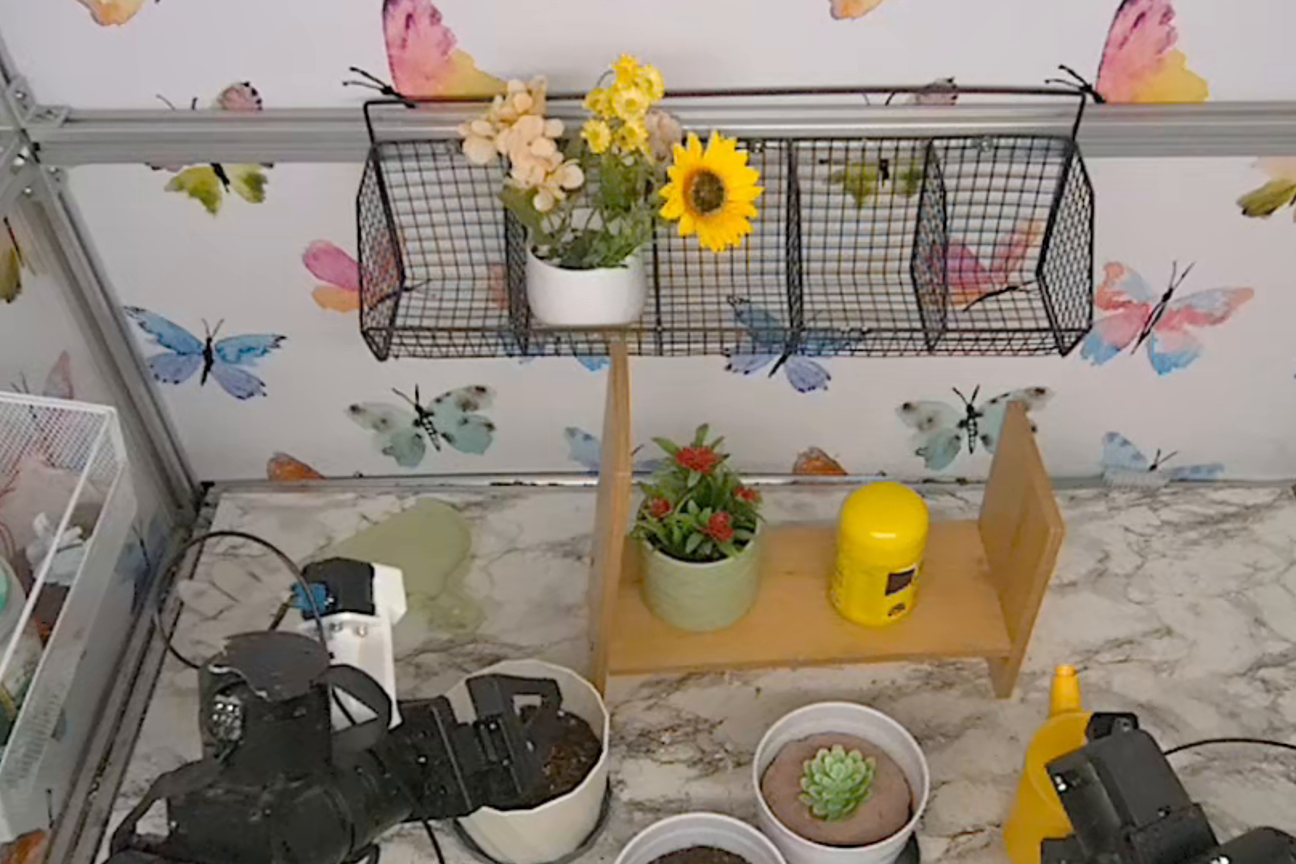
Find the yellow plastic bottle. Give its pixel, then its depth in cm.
(882, 528), 95.9 cm
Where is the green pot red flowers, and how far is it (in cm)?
(698, 523), 93.8 cm
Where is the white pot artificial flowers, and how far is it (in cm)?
(595, 191), 88.5 cm
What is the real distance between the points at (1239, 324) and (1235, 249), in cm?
9.6
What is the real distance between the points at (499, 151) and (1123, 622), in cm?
69.4
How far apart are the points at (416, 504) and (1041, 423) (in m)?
0.638
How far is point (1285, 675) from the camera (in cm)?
108.8
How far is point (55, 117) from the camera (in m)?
0.939
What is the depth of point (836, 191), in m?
0.971
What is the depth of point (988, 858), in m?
0.973
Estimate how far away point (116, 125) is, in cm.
93.6
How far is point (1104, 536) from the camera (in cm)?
120.5
